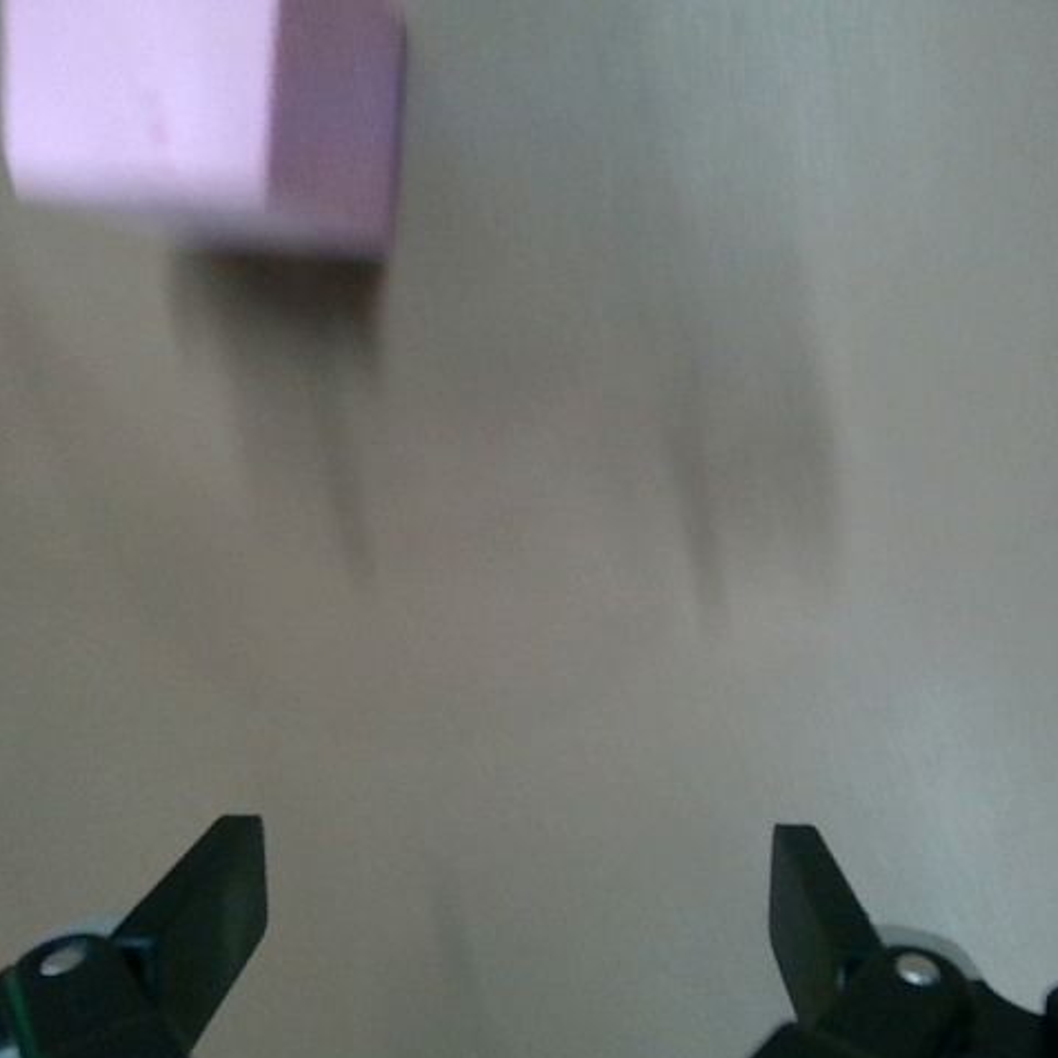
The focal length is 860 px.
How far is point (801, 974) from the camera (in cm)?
13.0
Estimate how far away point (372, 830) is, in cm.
25.5
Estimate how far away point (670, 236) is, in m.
0.217
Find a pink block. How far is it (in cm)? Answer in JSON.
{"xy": [234, 123], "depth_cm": 17.4}
